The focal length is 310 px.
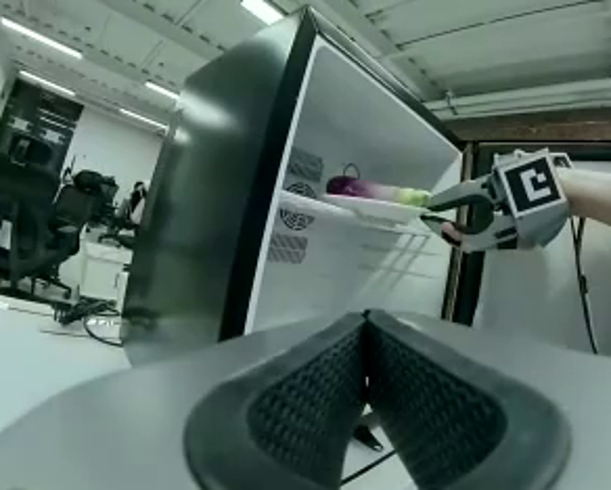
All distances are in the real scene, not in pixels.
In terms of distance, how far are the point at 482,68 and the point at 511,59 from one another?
1.056ft

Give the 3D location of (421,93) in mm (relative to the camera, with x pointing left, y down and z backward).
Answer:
(-1191, -1548, -2855)

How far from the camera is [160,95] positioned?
14.235 feet

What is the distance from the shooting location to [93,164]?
15.484 ft

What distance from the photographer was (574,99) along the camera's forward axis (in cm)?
187.9

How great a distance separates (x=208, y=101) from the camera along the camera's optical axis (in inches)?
14.81

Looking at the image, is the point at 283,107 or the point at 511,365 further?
the point at 283,107

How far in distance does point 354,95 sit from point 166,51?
14.068 ft

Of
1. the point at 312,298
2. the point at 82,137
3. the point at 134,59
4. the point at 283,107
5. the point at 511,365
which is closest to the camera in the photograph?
the point at 511,365

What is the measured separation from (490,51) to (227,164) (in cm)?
292.8

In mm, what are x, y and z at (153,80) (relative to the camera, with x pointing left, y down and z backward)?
(2398, -2342, -4234)

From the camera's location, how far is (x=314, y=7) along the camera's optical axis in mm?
2000

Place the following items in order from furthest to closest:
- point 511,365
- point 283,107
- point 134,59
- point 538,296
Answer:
1. point 134,59
2. point 538,296
3. point 283,107
4. point 511,365

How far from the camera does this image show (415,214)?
1.269ft

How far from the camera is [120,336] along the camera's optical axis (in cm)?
51.4

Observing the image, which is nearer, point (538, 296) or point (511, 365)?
point (511, 365)

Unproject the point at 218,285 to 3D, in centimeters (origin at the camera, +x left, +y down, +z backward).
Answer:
(7.2, 3.5, -27.1)

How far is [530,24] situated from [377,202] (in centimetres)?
254.7

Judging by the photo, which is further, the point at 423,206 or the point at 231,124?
the point at 423,206

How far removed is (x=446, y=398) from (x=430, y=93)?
3.518m

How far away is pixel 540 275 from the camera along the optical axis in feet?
1.353

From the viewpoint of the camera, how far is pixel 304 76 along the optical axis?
0.263 metres

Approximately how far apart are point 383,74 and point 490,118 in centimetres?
307.7
